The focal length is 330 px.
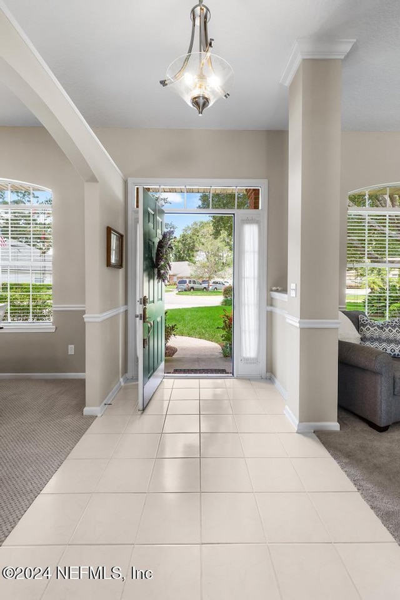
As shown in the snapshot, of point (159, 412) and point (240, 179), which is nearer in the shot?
point (159, 412)

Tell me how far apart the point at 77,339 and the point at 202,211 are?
226 cm

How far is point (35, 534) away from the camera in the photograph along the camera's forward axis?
1.62 metres

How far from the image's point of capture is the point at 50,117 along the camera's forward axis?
2.34 metres

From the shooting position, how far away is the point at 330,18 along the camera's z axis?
236 centimetres

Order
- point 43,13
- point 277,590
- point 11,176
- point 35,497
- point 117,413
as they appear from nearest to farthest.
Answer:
point 277,590
point 35,497
point 43,13
point 117,413
point 11,176

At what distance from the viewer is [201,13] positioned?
214 centimetres

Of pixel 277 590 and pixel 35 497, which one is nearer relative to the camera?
pixel 277 590

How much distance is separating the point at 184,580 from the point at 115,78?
3703 mm

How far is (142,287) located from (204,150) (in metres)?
2.00

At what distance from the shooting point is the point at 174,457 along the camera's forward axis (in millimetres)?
2336

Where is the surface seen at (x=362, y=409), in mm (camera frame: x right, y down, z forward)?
(1420, 961, 2900)

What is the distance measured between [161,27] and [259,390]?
11.4ft

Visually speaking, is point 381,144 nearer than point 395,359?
No

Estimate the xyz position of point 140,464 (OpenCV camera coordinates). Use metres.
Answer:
(-0.40, 1.11, 2.23)

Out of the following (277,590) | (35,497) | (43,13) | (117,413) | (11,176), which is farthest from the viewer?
(11,176)

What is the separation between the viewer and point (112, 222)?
3617 millimetres

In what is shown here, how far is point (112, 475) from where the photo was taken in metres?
2.11

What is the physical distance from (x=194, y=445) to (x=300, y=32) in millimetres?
3223

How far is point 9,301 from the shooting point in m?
4.27

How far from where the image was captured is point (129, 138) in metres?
4.08

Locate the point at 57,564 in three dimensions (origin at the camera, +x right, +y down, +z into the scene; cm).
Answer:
(-62, 116, 145)

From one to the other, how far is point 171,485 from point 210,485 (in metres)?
0.23
